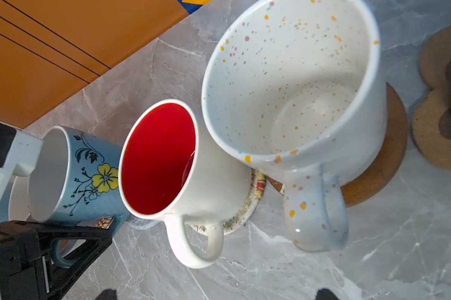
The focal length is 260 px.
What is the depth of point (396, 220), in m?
0.169
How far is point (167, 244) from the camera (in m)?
0.277
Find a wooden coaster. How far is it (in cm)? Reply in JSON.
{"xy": [371, 181], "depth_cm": 17.3}
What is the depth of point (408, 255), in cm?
16.1
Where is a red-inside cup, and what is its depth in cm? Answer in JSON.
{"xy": [160, 142], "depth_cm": 23.1}
